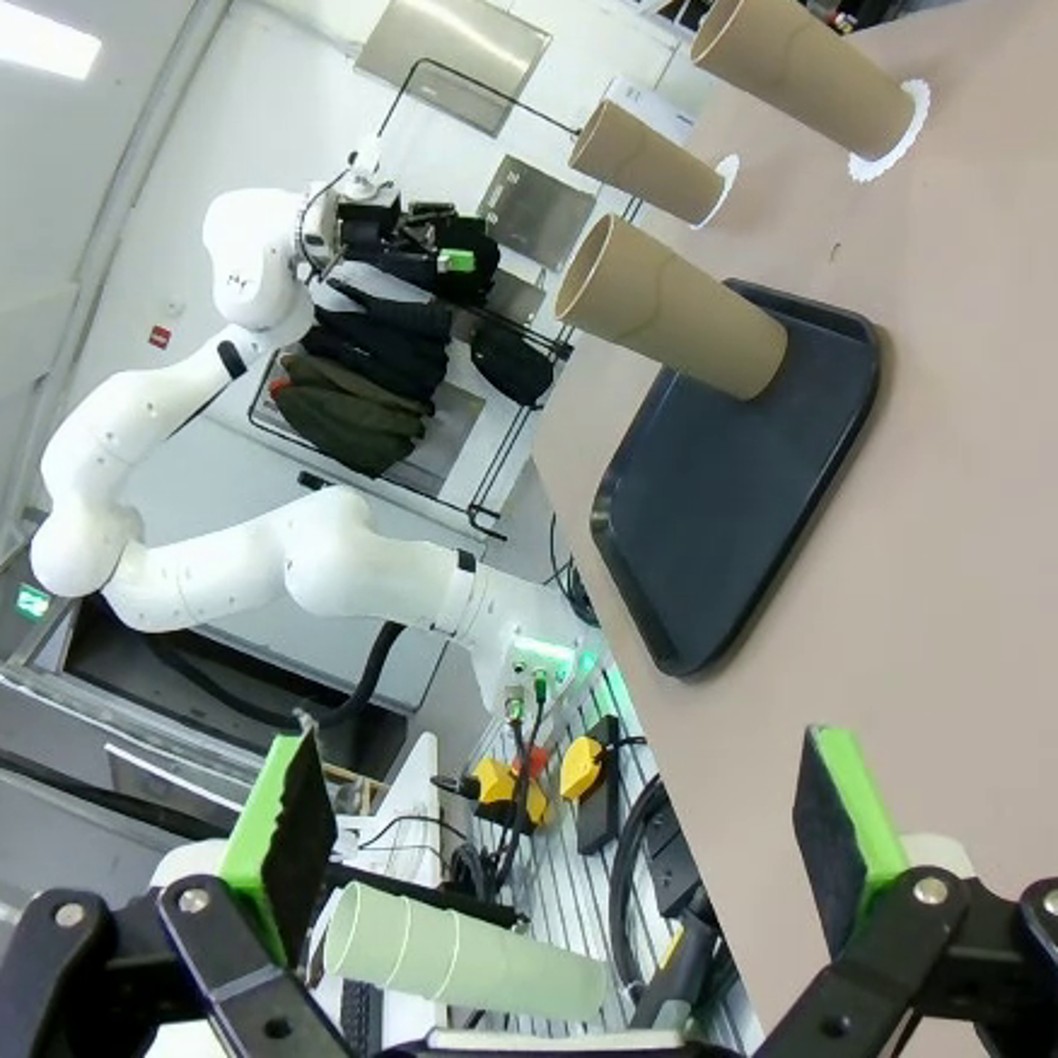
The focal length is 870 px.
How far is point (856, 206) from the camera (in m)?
0.601
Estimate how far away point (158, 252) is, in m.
3.976
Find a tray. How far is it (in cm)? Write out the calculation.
Position in the image: (730, 481)
Edges: (633, 620), (817, 306)
Span in pixels = sqrt((817 - 633)^2 + (620 - 306)^2) = 364 px
True span ≈ 26.6 cm
Distance from the camera = focal length * true span / span in pixels = 870 * 26.6 / 364 = 63.6 cm
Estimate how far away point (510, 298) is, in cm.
431.8
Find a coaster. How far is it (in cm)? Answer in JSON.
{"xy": [868, 167], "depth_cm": 60.4}
